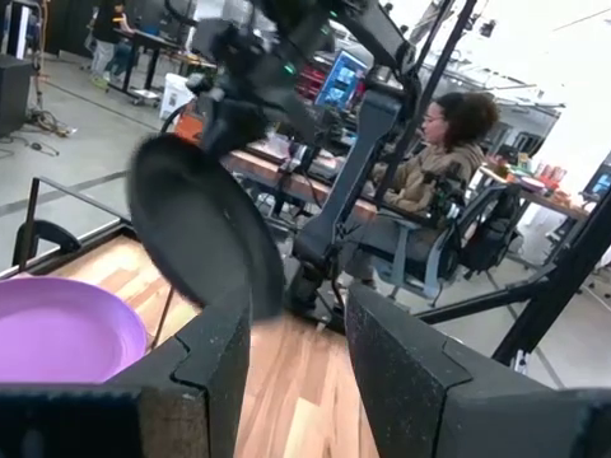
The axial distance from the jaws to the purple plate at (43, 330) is 29.5 centimeters.
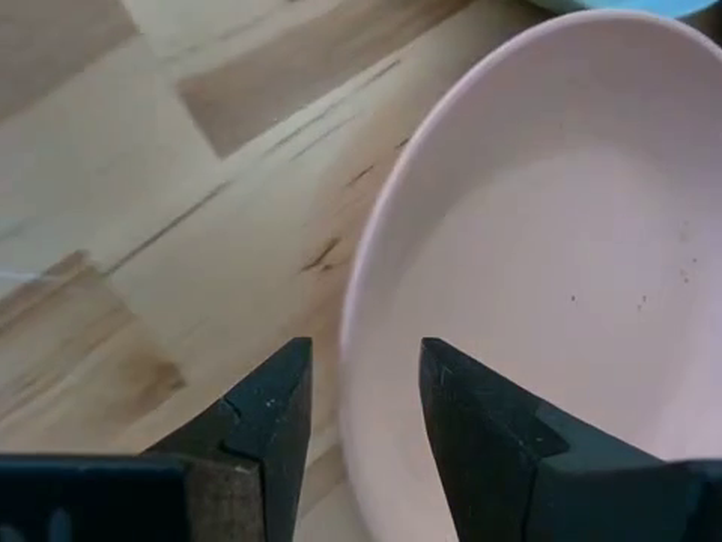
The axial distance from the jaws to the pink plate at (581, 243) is 7.6 centimeters.
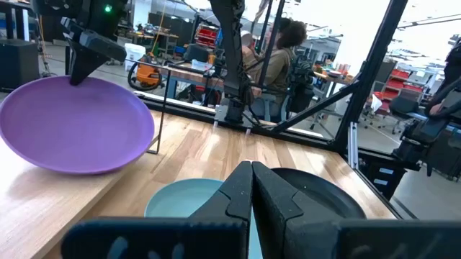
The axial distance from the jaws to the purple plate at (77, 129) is 24.7 centimeters.
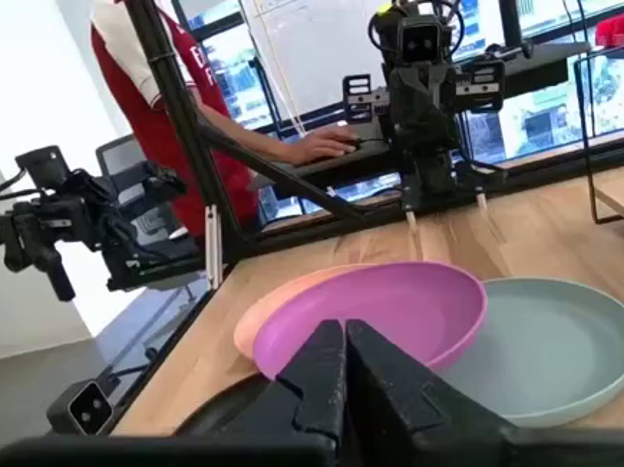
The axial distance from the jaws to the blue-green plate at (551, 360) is 20.2 centimeters.
